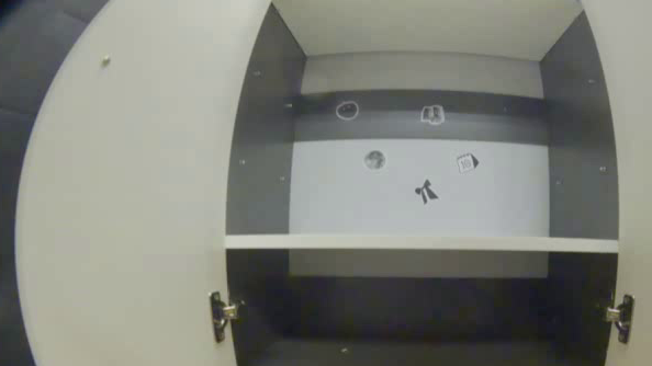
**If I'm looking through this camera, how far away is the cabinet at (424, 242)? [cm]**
roughly 34.1 cm

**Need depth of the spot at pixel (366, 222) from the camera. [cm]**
roughly 69.1 cm

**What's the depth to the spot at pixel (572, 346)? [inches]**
roughly 15.0 in

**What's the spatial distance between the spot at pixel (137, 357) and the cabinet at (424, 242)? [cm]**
roughly 30.7 cm

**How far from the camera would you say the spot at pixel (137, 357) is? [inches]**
roughly 9.6 in

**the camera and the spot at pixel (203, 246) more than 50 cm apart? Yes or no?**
no

